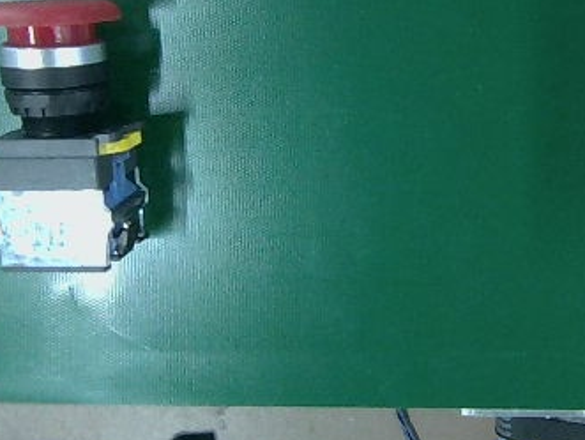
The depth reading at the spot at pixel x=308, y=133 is 259 mm.
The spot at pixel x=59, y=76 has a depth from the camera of 251 mm.
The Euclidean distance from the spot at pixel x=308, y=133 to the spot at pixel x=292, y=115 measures 7 mm.
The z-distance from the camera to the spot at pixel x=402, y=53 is 249 mm.
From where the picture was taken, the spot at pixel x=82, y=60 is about 253 mm away.
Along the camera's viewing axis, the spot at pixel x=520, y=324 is 256 mm out.
